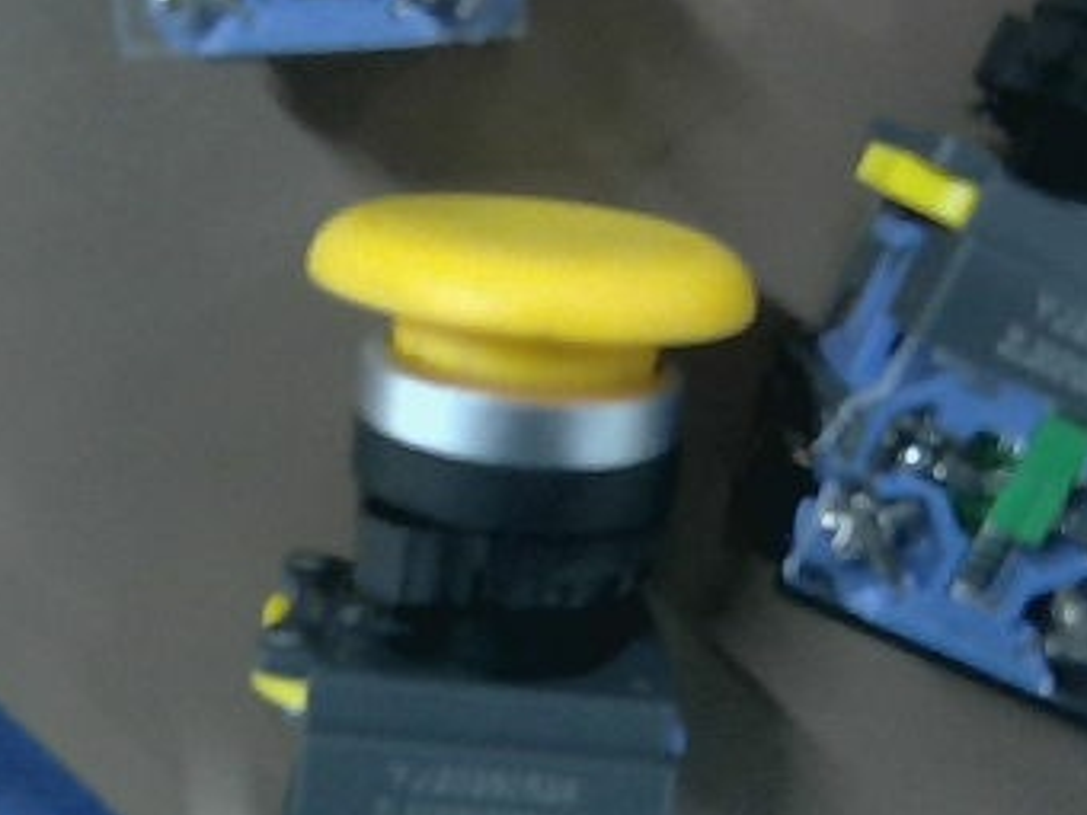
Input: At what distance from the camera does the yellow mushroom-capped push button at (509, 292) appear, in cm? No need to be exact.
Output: 11cm
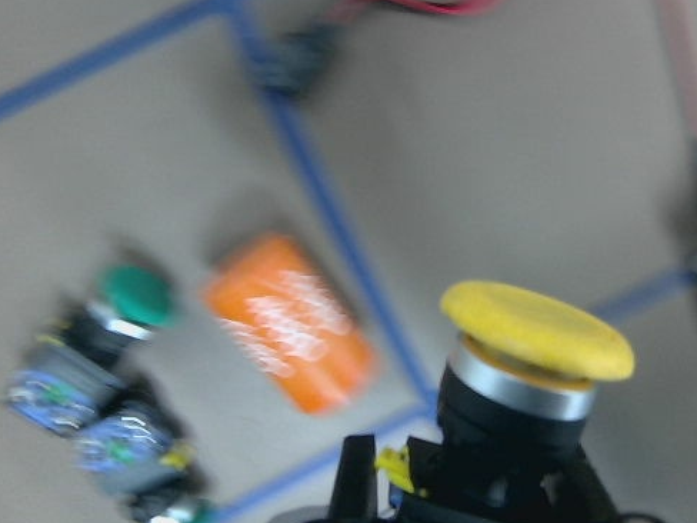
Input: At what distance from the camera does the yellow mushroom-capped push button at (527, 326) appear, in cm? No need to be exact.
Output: 12cm
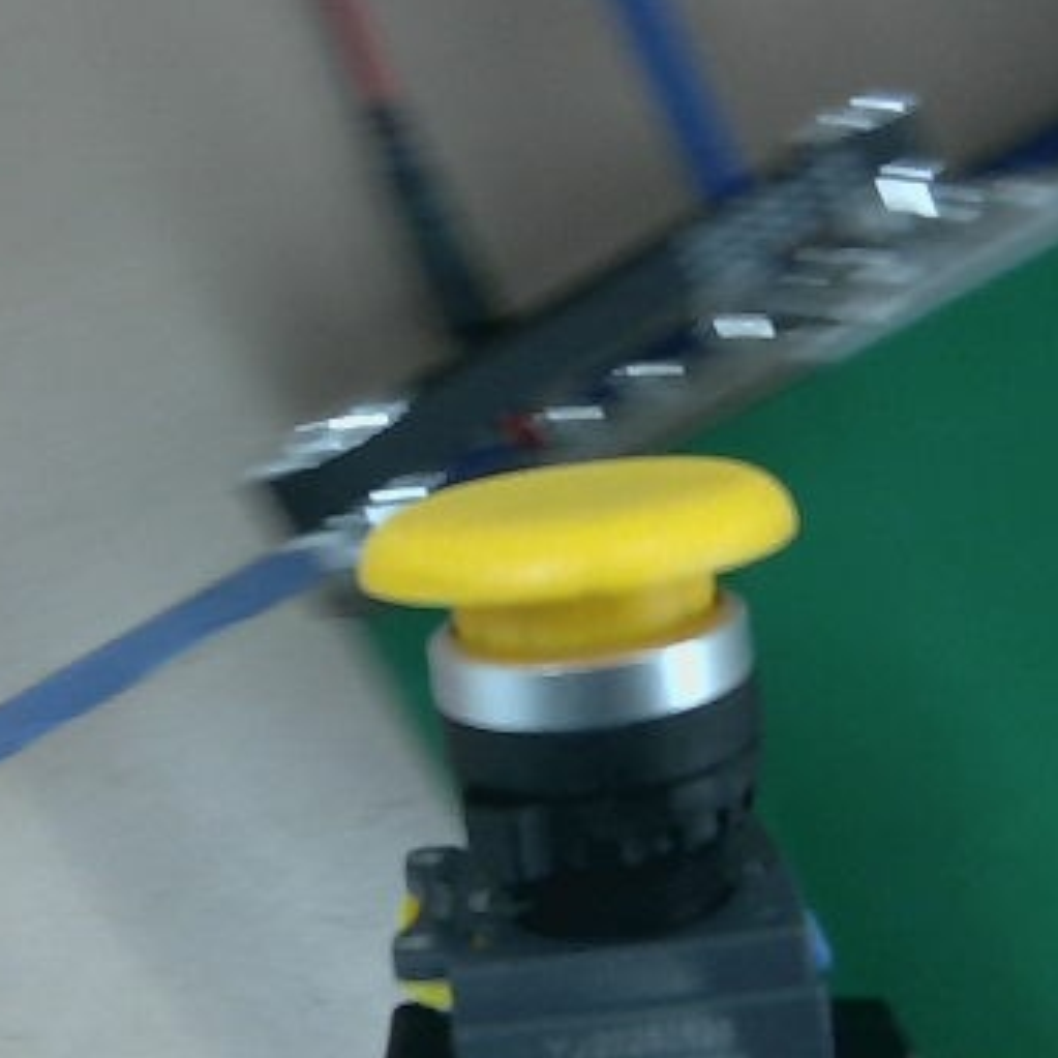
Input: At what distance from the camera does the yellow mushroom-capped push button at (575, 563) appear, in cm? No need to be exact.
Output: 13cm
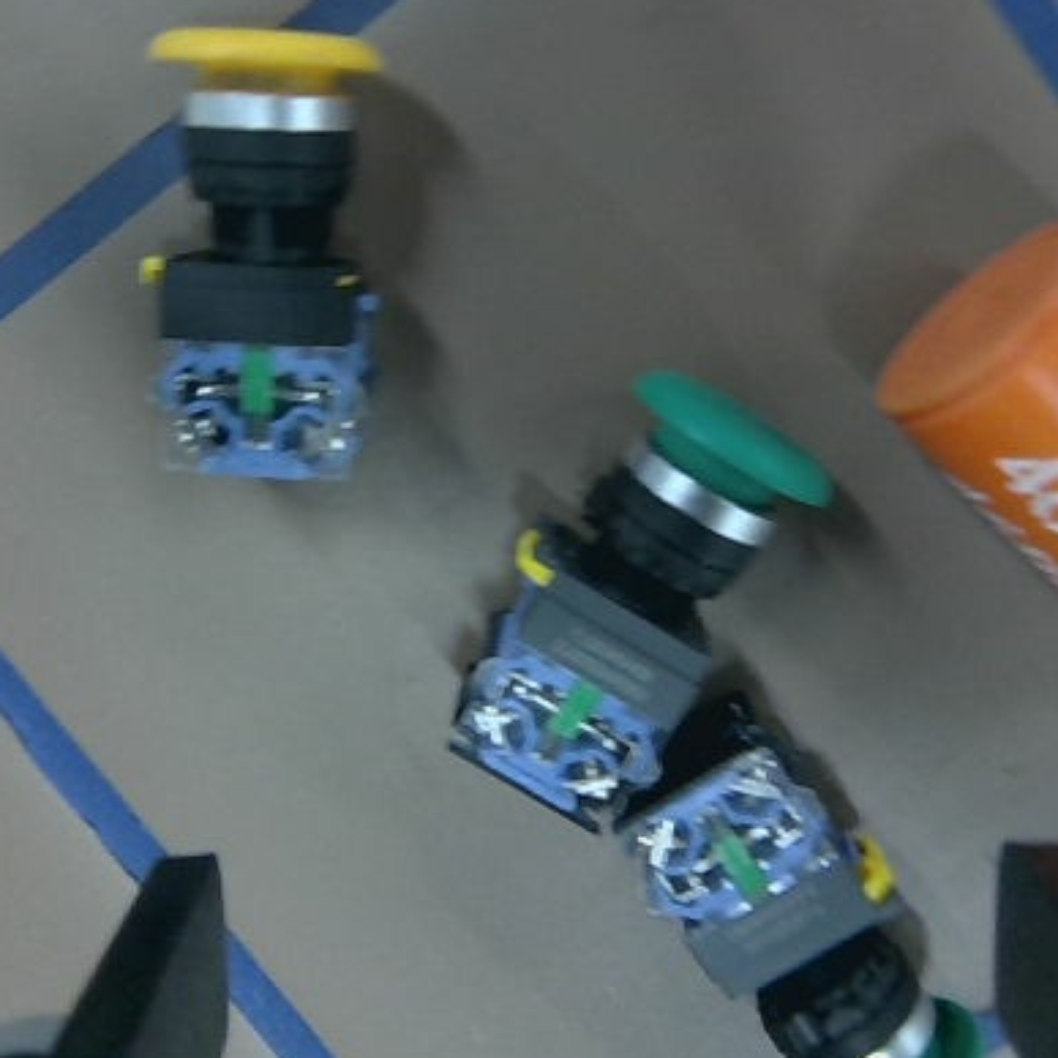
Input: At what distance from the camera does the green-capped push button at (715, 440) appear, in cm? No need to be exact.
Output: 21cm
